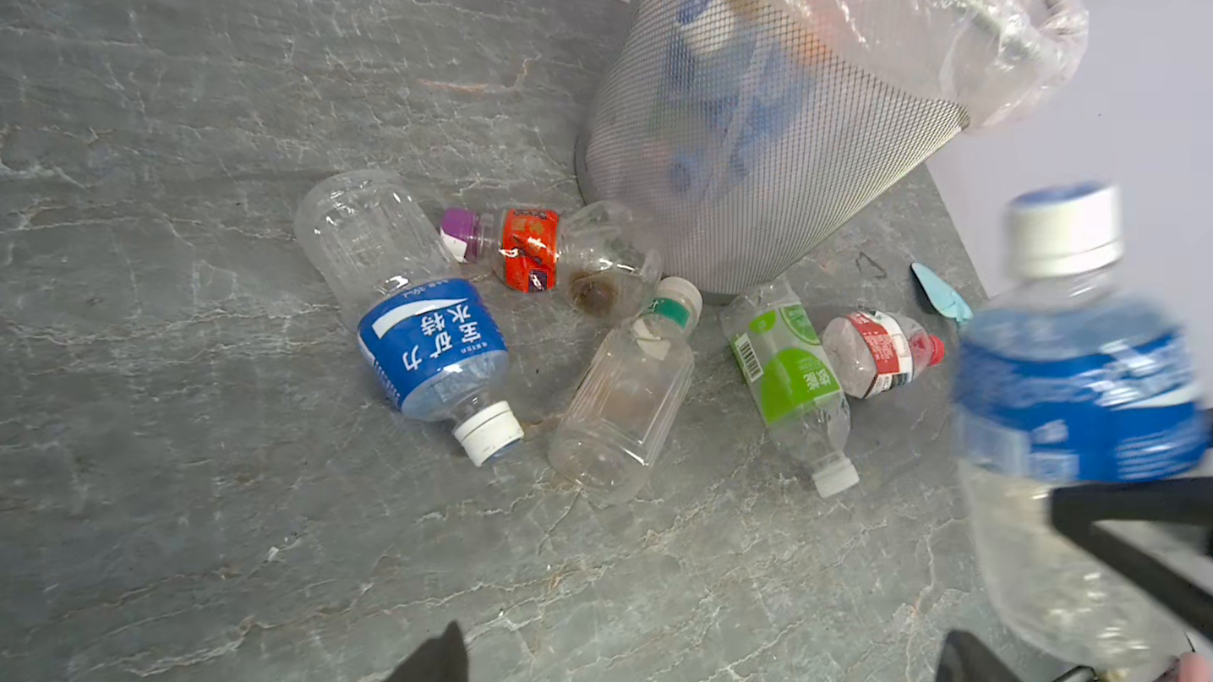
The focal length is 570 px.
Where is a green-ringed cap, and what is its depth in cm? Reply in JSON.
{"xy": [680, 298], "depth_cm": 42.6}
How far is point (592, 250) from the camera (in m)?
0.38
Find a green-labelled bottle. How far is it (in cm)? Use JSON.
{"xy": [788, 366], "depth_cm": 43.5}
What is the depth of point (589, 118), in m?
0.46
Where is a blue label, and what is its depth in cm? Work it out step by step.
Pixel: (428, 339)
Edges: (404, 291), (445, 368)
Size in the image = √((445 − 404)² + (368 − 291)²) = 87 px
Physical size ≈ 4.4 cm
Distance from the camera = focal length × physical size ÷ size in the image = 570 × 4.4 ÷ 87 = 28.8 cm
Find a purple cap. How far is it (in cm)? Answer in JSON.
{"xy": [458, 226], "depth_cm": 36.5}
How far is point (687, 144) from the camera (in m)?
0.38
